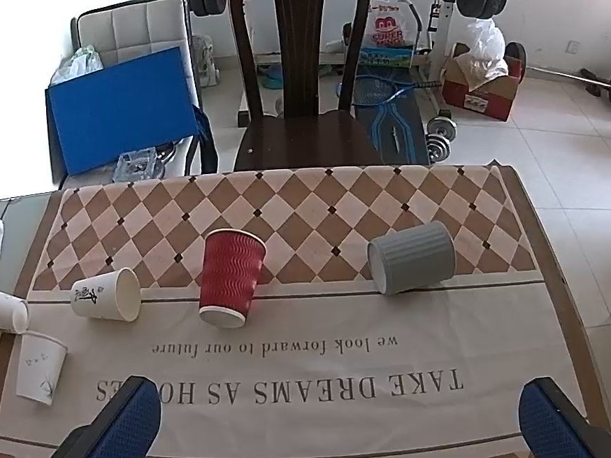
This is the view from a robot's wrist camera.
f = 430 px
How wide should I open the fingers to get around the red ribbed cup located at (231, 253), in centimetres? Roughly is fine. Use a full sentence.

The estimated width of the red ribbed cup located at (231, 253) is 7 cm.

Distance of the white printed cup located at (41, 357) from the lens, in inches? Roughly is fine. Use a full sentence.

Seen from the camera, the white printed cup located at (41, 357) lies at a depth of 18 in.

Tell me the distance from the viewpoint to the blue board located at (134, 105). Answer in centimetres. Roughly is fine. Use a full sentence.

The blue board located at (134, 105) has a depth from the camera of 113 cm.

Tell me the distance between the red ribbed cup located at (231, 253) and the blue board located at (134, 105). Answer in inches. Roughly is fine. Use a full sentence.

In the real scene, the red ribbed cup located at (231, 253) and the blue board located at (134, 105) are separated by 35 in, point to point.

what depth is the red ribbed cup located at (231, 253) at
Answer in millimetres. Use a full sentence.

The distance from the camera to the red ribbed cup located at (231, 253) is 544 mm.

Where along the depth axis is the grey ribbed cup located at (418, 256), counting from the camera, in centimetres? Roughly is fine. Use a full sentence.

The grey ribbed cup located at (418, 256) appears at a camera distance of 56 cm.

